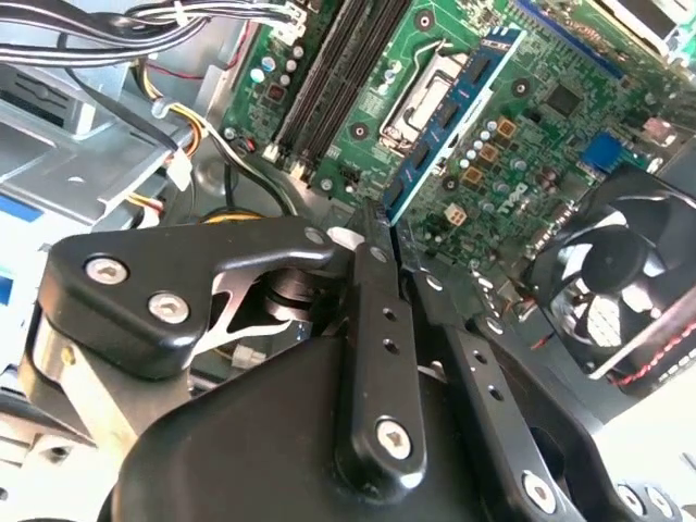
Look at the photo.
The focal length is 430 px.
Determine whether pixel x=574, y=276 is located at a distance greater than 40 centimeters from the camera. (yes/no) no
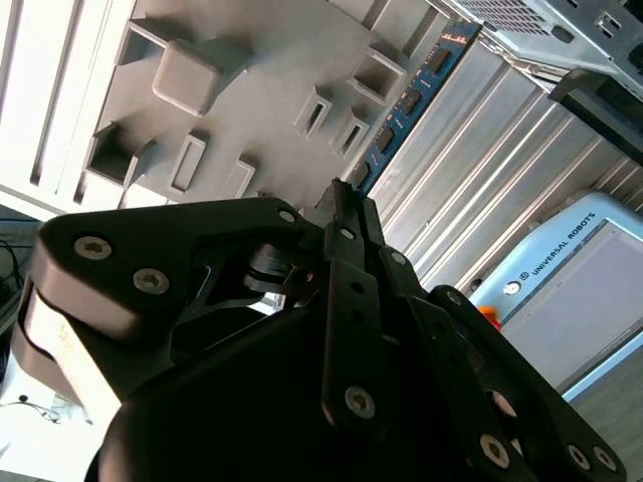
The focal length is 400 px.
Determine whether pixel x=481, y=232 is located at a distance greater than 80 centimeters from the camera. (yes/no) no
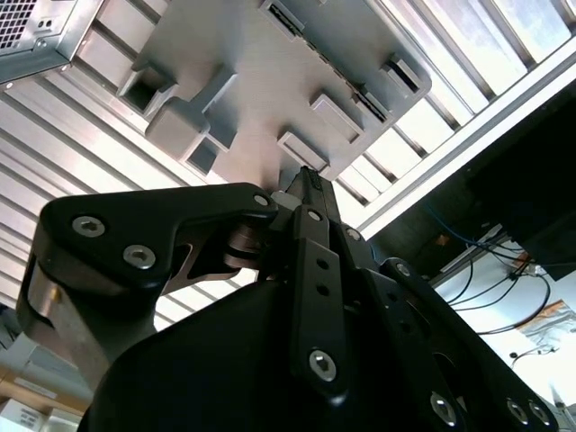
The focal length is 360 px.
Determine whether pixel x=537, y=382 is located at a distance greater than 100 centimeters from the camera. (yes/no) yes
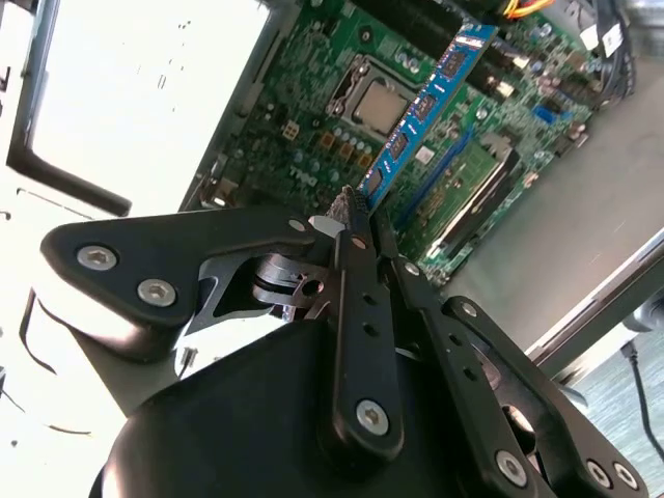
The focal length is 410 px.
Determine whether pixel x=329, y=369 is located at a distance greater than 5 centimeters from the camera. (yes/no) yes
